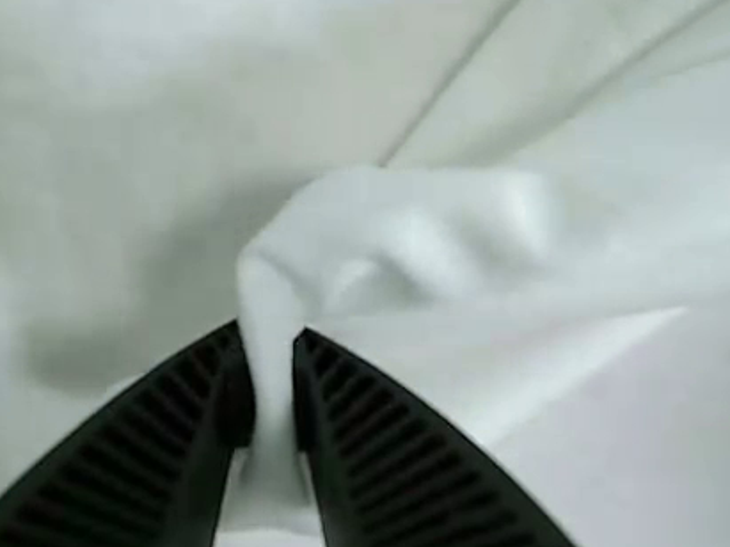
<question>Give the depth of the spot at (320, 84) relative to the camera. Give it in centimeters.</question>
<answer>12.1</answer>
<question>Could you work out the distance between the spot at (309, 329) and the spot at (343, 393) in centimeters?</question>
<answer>2.1</answer>
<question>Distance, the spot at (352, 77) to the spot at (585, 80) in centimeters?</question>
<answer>3.7</answer>
